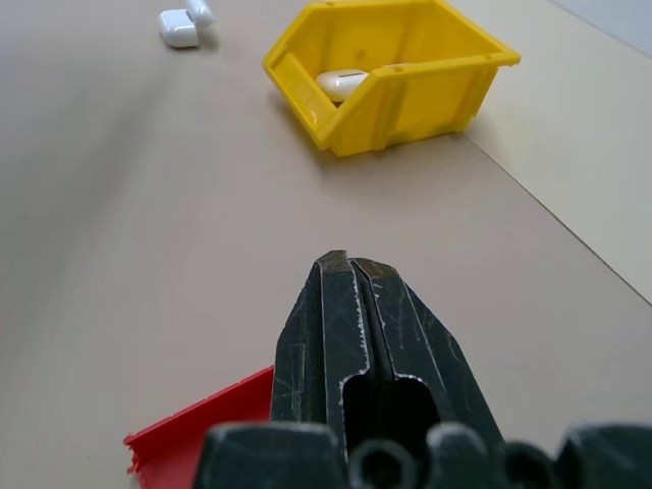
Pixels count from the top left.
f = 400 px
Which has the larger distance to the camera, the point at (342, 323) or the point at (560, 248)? point at (560, 248)
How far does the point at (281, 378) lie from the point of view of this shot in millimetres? 60
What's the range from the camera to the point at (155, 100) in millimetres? 332
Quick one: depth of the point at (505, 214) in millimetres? 298
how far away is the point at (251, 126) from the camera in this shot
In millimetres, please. 325
